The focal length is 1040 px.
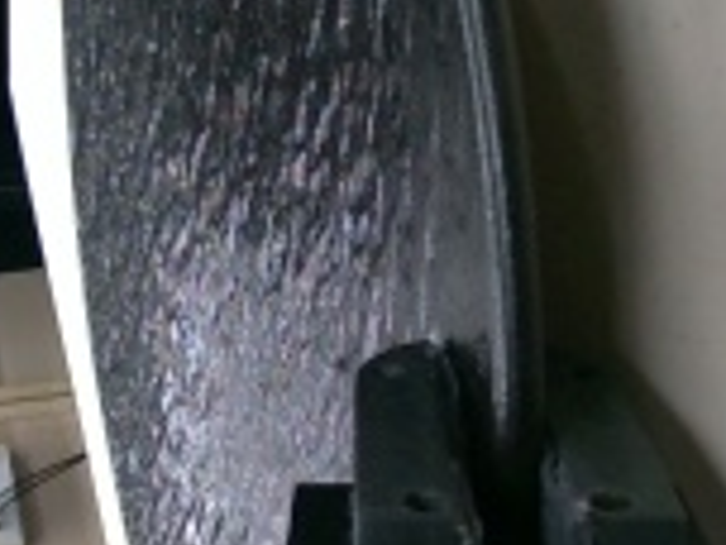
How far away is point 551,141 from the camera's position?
4.19 inches

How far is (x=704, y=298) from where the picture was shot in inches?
4.16

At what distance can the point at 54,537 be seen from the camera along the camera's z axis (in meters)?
1.525

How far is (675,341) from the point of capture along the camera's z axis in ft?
0.306

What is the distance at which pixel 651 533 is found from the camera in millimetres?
76

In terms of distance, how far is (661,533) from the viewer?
7.6 centimetres

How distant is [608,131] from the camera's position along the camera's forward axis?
95 mm

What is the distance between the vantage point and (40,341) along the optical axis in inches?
68.36
